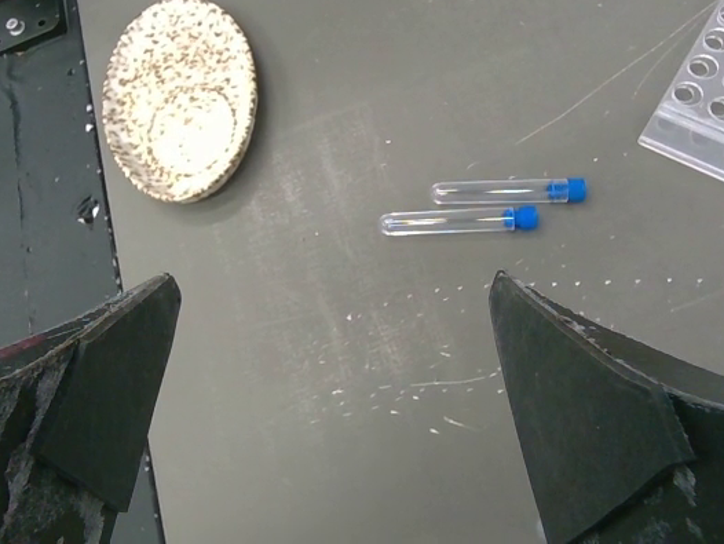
The wider test tube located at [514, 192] doesn't move. Which way, right or left, does the round speckled plate located at [179, 95] need to travel in the image to reach it?
[1] right
[2] left
[1] right
Considering only the image's vertical axis, to reach the wider test tube, which way does the round speckled plate located at [179, 95] need to move?
[1] down
[2] up
[1] down
Does the gripper undershoot the wider test tube with its fingertips when it advances 30 cm in its pointing direction?
[1] No
[2] Yes
[1] No
